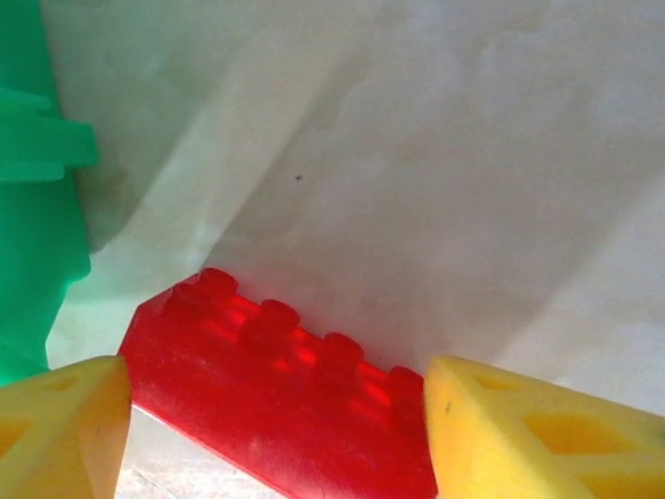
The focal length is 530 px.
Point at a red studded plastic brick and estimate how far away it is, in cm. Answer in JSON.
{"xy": [287, 402], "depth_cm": 9.5}
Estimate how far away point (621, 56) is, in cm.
10.9
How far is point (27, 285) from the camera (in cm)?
10.7
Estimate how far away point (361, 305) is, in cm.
12.3
